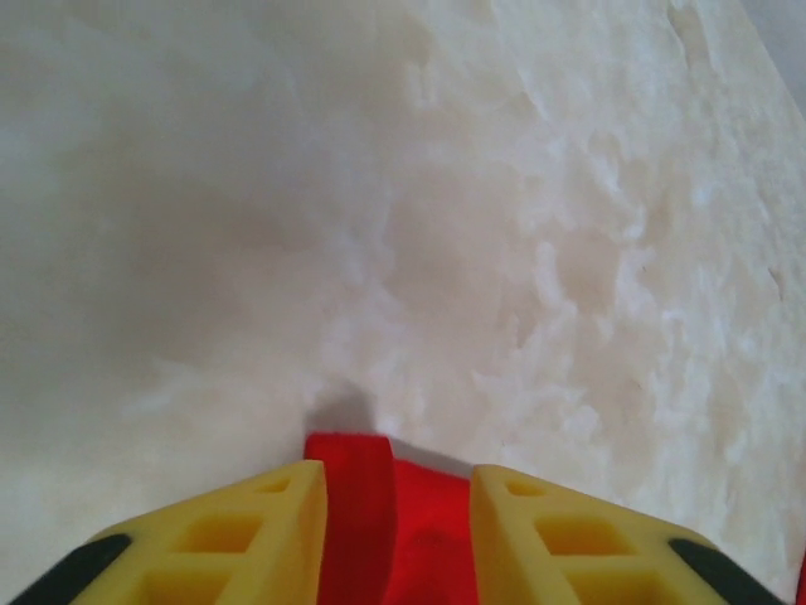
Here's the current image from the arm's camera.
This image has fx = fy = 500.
Find how much the red cloth at [398, 548] is above or below the end effector axis, per the wrist camera. (Unit: m) No need to be exact. Count down as positive.

0.05

